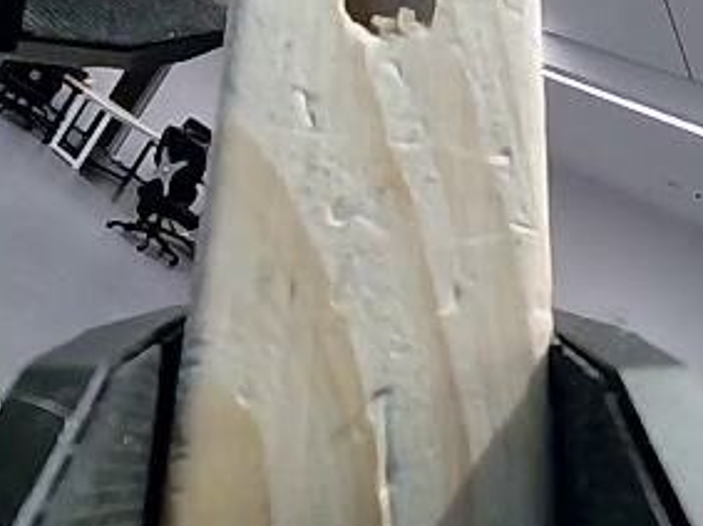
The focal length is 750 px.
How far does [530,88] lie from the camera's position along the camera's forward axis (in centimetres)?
9.1

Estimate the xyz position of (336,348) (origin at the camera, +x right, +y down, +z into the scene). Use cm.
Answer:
(-0.2, 0.9, 8.1)

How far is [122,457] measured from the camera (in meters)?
0.072

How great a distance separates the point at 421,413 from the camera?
0.080 metres

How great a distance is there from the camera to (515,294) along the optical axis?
0.084 meters

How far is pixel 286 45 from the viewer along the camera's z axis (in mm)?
90

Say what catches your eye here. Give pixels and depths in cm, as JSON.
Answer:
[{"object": "loose pale wooden leg", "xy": [378, 125], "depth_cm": 8.8}]

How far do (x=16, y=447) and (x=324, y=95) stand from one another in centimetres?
5.0

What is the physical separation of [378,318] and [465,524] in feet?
0.076

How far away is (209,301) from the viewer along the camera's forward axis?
0.082 metres

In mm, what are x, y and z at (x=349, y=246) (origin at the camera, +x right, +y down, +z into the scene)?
(0, -2, 84)

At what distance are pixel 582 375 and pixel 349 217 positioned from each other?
0.100 ft

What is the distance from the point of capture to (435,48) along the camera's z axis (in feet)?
0.299

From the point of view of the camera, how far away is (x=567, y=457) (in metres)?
0.077
